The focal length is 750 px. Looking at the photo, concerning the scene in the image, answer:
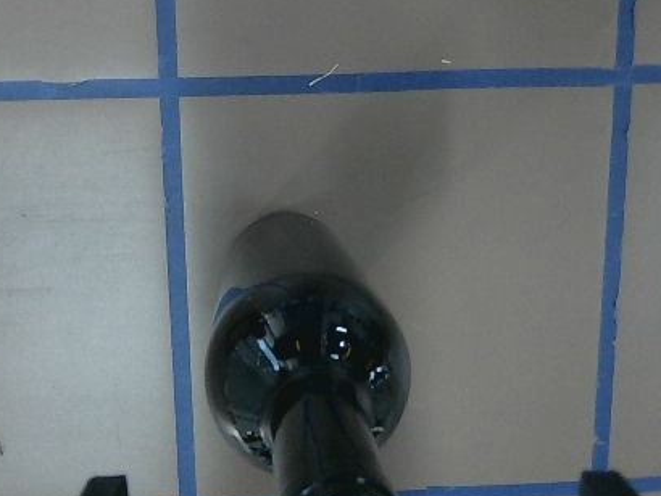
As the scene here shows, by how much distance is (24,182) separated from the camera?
1.256 feet

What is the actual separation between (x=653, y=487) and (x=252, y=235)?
11.26 inches

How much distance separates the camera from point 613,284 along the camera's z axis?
42.8 cm

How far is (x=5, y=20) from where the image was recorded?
365mm

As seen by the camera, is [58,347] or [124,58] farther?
[58,347]

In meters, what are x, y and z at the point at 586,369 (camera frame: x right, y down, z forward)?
(0.146, 0.070, 0.438)

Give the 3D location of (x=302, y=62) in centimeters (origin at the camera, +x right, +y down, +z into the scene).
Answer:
(-1.5, -9.7, 38.4)

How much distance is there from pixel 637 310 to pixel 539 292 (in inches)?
2.31

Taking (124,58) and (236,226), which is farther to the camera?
(236,226)

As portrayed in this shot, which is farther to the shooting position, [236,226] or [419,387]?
[419,387]

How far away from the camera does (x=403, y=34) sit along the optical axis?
0.387m

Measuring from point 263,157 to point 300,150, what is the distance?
0.79 inches

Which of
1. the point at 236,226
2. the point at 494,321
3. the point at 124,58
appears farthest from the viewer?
the point at 494,321

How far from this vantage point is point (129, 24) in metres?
0.371

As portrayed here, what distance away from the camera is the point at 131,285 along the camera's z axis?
0.400m

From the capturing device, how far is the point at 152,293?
15.85 inches

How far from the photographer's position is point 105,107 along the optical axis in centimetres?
37.9

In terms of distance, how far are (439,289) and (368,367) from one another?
18.4 centimetres

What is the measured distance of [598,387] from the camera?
0.441 meters

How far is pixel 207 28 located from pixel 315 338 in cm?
20.5

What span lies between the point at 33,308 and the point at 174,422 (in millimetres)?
101

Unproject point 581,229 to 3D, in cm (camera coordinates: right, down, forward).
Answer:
(13.8, -1.0, 41.9)

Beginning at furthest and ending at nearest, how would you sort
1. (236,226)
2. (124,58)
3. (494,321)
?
(494,321) > (236,226) > (124,58)
